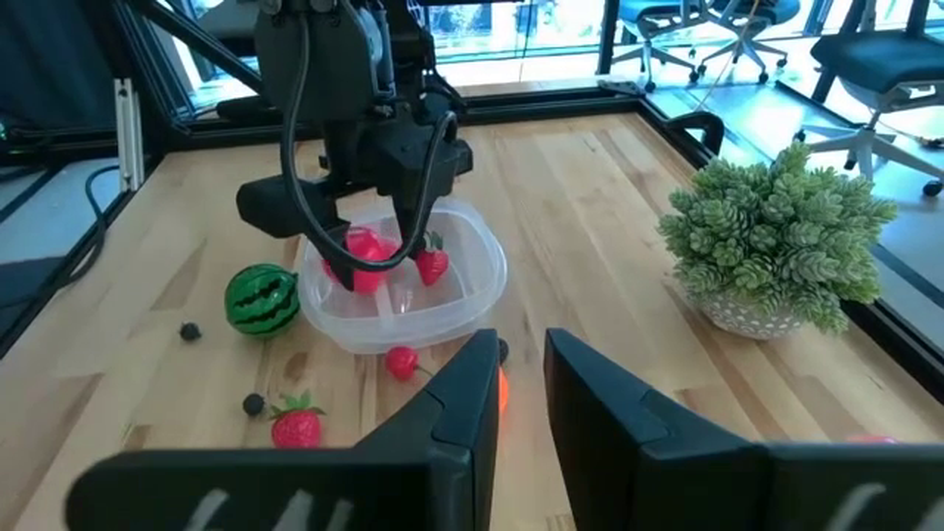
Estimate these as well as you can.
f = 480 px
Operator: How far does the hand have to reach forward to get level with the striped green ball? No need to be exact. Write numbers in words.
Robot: Ten inches.
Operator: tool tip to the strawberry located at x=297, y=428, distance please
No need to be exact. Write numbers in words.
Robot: Ten inches.
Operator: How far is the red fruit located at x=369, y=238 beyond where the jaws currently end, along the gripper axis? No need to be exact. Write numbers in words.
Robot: Eleven inches.
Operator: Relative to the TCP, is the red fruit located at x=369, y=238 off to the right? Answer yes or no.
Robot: No.
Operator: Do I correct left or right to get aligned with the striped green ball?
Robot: Left.
